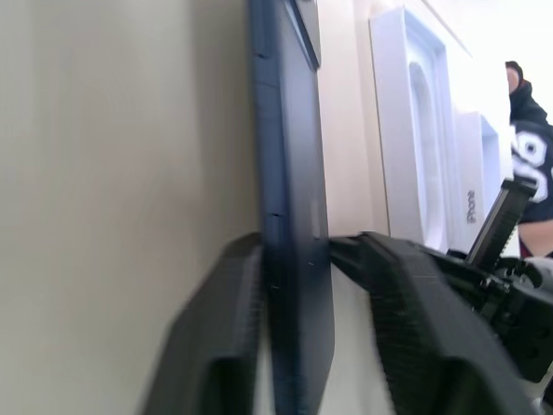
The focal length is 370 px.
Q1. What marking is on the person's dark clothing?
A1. It has large white markings that look like digits.

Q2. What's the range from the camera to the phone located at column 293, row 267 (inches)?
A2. 3.4 inches, roughly.

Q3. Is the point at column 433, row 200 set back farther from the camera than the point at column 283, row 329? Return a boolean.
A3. true

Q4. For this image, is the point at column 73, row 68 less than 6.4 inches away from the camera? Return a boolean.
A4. true

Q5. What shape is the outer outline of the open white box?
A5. Rectangular

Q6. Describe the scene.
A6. A dark blue phone stands on edge on a pale surface, between the blurry black fingers of a gripper. Behind it are white boxes and some black equipment. A person in dark clothing is partly visible at the right edge.

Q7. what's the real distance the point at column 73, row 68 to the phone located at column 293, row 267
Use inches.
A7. Best guess: 2.9 inches.

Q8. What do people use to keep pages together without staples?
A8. A paper clip

